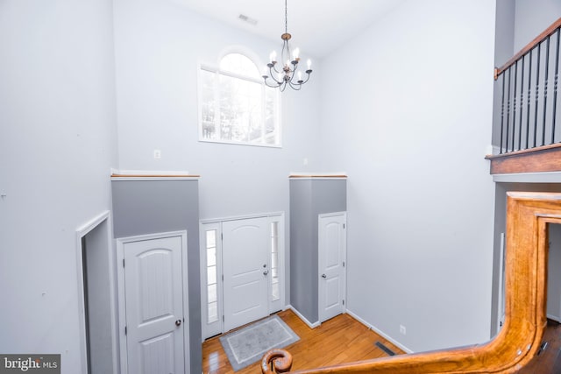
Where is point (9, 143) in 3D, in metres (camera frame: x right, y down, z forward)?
(-1.13, -0.18, 0.92)

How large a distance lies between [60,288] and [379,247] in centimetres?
395

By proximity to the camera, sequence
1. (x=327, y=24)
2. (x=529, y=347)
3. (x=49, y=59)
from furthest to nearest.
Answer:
(x=327, y=24), (x=49, y=59), (x=529, y=347)

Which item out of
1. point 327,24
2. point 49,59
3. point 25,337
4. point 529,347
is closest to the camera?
point 529,347

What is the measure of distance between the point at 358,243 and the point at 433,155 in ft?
6.56

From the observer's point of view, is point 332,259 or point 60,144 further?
point 332,259

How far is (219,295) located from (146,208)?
209 centimetres

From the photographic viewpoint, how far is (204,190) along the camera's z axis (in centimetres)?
369

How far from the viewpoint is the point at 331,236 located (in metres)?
4.27

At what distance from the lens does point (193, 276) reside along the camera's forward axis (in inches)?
119

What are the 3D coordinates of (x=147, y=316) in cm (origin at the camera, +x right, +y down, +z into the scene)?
(-162, 159, 271)

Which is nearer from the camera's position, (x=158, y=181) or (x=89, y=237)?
(x=89, y=237)

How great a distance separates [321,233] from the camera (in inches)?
162

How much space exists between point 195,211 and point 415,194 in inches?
126

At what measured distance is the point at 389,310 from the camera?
12.1ft

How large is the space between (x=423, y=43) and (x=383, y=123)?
46.3 inches

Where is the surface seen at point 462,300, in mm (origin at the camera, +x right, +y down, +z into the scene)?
(2340, 1466, 2850)

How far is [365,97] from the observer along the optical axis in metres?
4.02

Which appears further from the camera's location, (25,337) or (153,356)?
(153,356)

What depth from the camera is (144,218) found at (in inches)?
106

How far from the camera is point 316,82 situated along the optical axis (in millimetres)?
4902

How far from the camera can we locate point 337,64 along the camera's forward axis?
455 cm

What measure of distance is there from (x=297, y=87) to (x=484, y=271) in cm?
426
